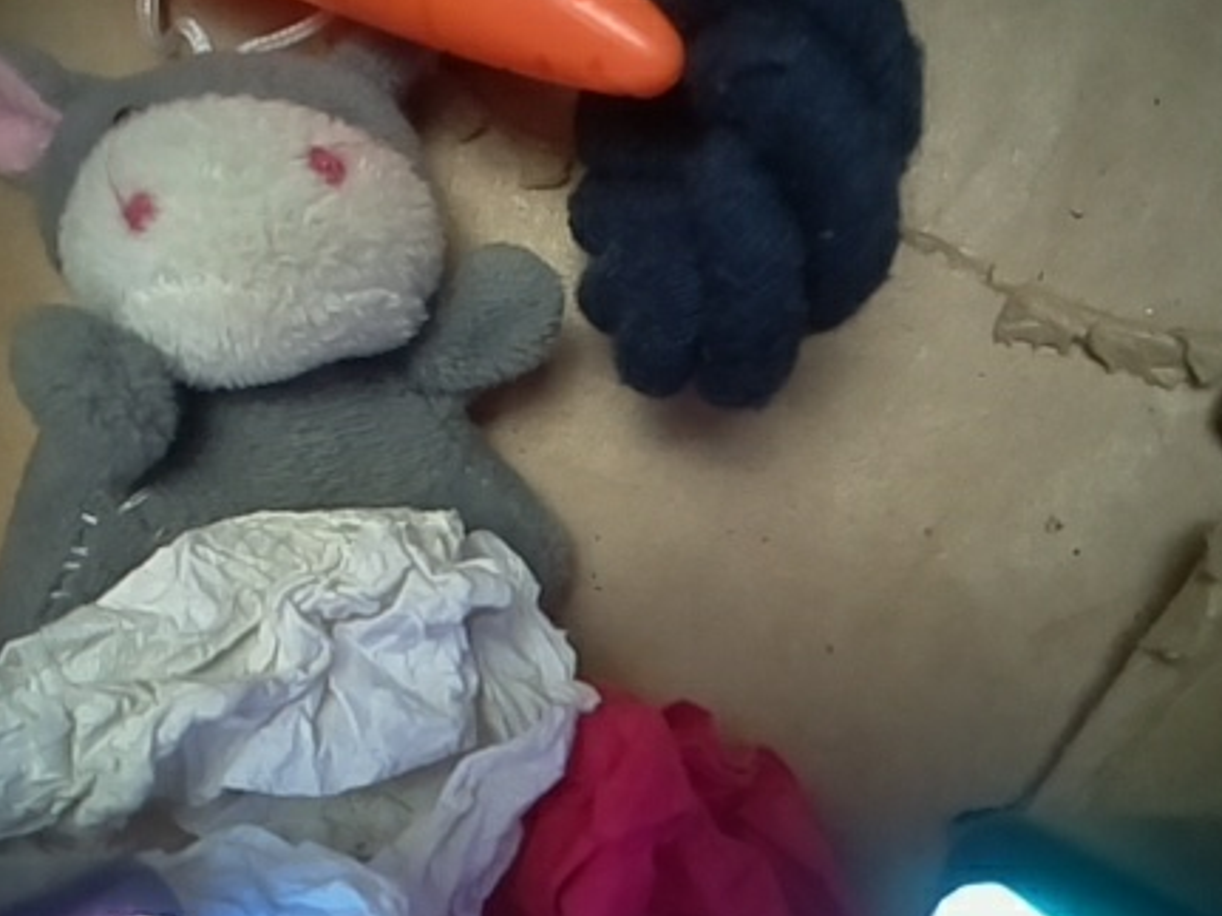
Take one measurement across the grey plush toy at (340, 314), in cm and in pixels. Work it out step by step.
Physical size ≈ 4.9 cm
Edge pixels: (14, 346), (559, 294)
Size in pixels = √((559 - 14)² + (346 - 294)²) = 547 px
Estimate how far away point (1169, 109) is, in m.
0.093
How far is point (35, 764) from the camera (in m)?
0.068
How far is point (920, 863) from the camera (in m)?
0.109
